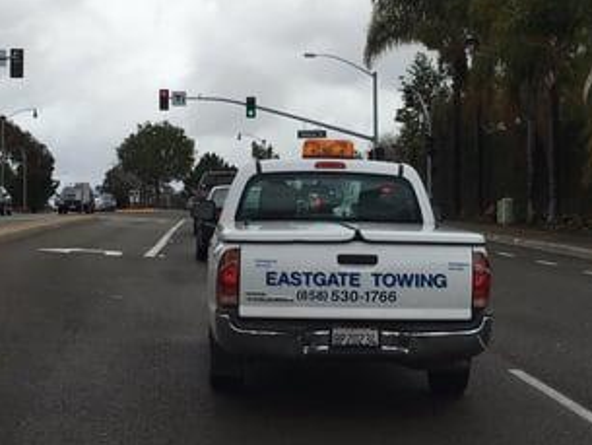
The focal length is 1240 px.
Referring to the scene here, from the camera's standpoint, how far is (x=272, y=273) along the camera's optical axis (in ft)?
25.4

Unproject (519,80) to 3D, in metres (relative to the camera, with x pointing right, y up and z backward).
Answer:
(6.40, 4.07, -35.24)

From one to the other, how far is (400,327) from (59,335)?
4.96m

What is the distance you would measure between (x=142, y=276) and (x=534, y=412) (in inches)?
426

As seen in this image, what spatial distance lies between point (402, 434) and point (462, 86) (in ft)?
132

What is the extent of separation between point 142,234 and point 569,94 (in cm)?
1278

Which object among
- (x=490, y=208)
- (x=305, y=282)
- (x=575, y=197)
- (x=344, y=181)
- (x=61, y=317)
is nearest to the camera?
(x=305, y=282)

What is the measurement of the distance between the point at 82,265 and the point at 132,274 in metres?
1.97

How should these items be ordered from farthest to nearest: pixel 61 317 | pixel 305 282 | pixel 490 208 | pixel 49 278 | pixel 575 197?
pixel 490 208 > pixel 575 197 > pixel 49 278 > pixel 61 317 > pixel 305 282

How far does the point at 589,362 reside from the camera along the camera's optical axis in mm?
10411

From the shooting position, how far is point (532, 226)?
38503 millimetres

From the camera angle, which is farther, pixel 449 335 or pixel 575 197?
pixel 575 197

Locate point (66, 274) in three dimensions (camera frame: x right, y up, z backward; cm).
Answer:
(-332, -76, -1833)

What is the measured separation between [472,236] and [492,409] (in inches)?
50.5

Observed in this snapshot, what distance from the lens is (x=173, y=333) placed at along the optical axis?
12097 mm

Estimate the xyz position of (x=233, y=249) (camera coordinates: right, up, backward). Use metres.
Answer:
(-0.39, -0.17, -7.80)

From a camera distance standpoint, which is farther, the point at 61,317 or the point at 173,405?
the point at 61,317

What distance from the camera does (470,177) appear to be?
4988 centimetres

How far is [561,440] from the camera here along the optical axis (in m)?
7.40

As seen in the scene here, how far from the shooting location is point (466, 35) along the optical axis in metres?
45.3

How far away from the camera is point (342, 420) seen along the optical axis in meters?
8.06

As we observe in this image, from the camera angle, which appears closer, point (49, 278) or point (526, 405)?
point (526, 405)

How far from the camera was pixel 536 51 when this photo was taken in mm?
33133
